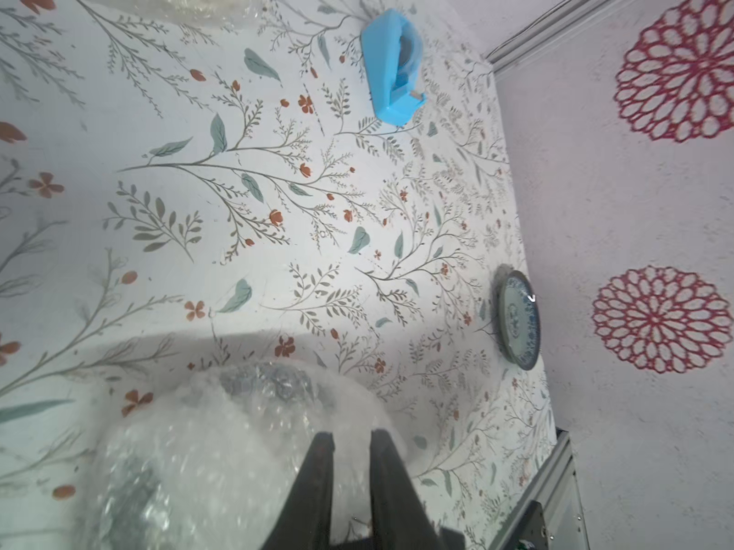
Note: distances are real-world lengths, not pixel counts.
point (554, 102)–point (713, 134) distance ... 0.24 metres
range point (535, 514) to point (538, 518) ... 0.01 metres
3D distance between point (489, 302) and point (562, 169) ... 0.36 metres
